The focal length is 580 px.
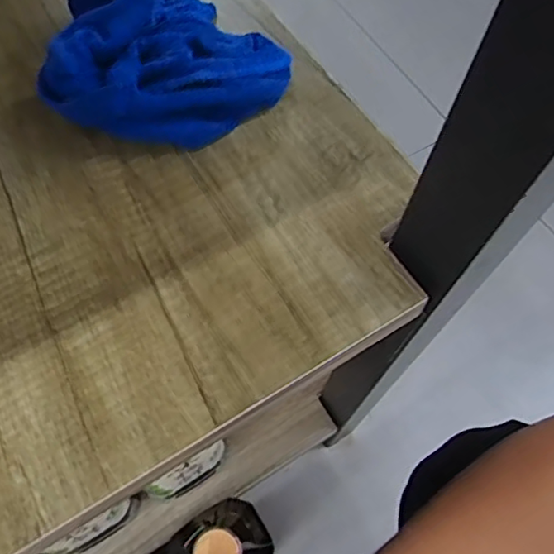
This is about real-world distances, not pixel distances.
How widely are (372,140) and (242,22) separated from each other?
0.398 ft

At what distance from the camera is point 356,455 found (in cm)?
70.7

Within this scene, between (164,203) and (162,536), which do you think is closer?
(164,203)

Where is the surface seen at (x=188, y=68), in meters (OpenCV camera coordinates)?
(-0.045, -0.106, 0.289)

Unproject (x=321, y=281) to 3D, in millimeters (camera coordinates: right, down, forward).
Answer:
(21, 2, 279)

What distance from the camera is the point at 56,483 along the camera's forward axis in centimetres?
23.7

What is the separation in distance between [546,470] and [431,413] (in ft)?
1.50

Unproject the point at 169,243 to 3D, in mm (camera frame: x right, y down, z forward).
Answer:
(-54, -17, 286)

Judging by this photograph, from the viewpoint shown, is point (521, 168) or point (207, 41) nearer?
point (521, 168)

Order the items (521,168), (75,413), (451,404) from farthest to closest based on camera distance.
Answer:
(451,404)
(75,413)
(521,168)

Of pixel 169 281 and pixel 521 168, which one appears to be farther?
pixel 169 281

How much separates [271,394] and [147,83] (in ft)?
0.54

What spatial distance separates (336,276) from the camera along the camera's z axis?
28.1 centimetres

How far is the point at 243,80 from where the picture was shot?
0.30 metres

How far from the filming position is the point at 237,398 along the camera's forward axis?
0.25 m

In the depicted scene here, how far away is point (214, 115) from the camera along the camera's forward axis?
30.1 centimetres

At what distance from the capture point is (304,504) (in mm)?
665

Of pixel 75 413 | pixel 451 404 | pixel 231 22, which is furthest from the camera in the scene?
pixel 451 404

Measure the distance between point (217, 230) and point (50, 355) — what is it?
97mm

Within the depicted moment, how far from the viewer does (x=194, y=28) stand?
0.30 m

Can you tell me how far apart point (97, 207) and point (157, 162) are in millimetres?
40

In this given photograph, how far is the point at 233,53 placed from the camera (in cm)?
30.4

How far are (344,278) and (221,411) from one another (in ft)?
0.28
